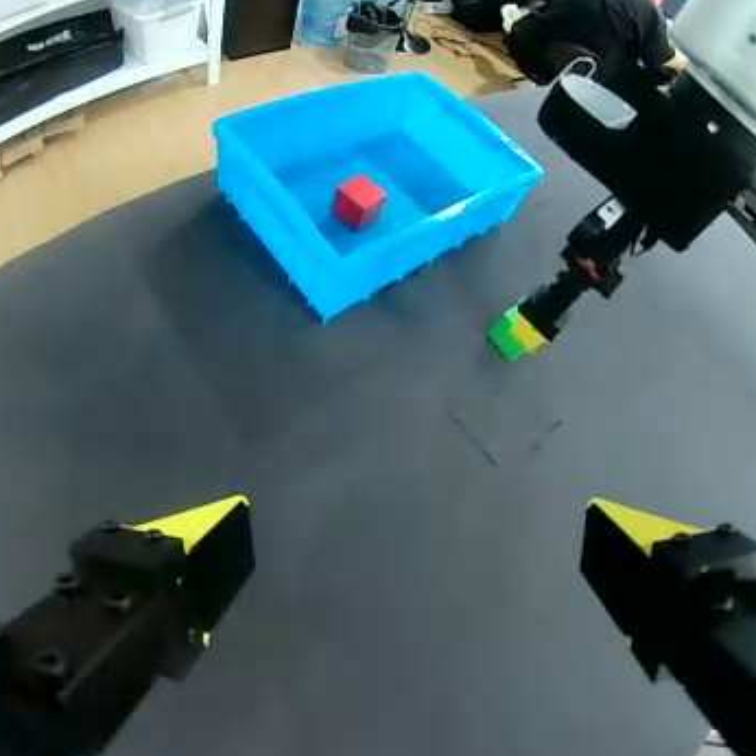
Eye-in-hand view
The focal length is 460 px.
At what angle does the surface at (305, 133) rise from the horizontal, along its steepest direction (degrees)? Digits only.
86

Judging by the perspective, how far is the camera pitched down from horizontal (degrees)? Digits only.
62

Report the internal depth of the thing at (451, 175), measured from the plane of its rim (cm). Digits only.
6.8

